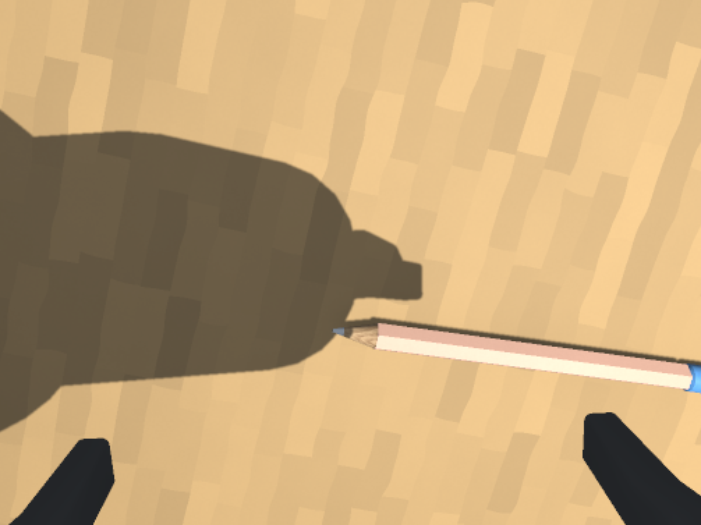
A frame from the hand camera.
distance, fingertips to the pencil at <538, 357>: 0.086 meters
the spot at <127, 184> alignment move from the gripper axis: 0.057 meters to the left, 0.035 meters up
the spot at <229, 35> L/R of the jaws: left
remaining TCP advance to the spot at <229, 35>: 0.065 meters
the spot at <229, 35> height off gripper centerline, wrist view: 0.074 meters up
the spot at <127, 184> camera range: 0.168 meters
